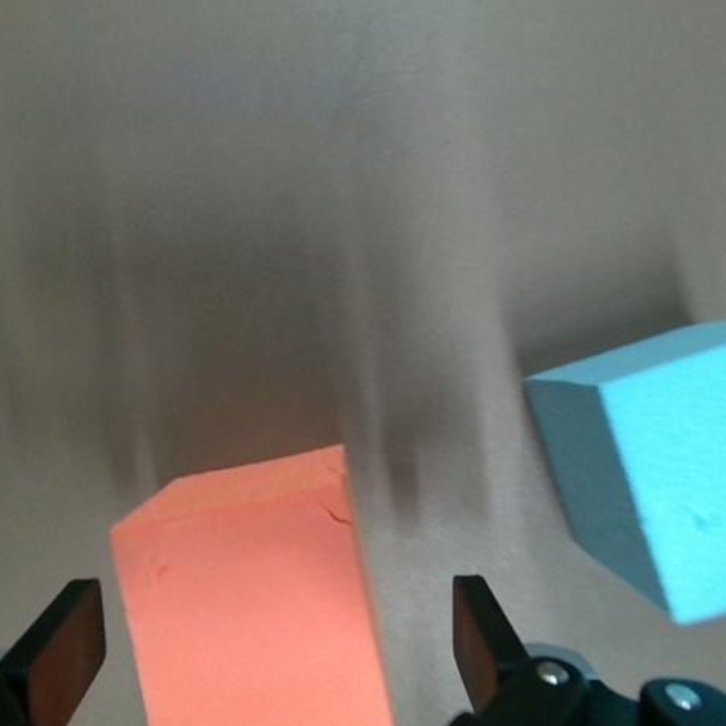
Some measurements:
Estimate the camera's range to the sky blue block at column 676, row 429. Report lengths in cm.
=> 13.5
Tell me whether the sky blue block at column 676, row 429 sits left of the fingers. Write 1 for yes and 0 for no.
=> 0
